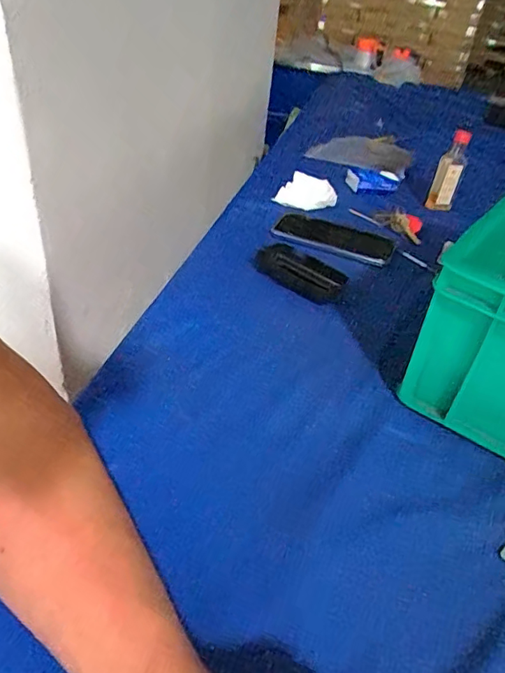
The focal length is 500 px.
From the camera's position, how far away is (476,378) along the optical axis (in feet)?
1.315

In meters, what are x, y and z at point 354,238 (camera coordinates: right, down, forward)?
(0.137, -0.132, 0.680)

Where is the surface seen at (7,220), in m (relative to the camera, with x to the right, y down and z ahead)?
(-0.359, -0.170, 0.740)

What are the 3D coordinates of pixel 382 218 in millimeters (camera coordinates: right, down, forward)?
(191, -174, 743)

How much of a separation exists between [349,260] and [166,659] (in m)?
0.491

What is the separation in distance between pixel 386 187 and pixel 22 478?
72.7 cm

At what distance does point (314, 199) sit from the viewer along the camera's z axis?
747mm

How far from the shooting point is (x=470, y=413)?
16.51 inches

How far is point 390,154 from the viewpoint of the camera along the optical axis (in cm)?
95.5

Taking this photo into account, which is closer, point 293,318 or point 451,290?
point 451,290

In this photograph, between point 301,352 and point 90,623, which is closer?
point 90,623

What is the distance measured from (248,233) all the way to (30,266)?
0.361 metres

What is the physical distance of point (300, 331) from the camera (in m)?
0.551

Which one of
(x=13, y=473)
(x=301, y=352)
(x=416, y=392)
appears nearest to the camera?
(x=13, y=473)

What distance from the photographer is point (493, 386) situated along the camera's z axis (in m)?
0.397

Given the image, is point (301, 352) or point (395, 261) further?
point (395, 261)

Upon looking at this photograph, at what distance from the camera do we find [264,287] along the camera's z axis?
0.584 m

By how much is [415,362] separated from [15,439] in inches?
12.50

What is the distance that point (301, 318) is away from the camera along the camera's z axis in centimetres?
55.8

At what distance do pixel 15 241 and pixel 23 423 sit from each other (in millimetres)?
545

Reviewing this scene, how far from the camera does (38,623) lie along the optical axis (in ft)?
0.830

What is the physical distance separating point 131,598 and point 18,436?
0.374ft

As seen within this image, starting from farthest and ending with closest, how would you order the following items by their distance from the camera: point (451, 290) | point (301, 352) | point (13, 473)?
point (301, 352)
point (451, 290)
point (13, 473)
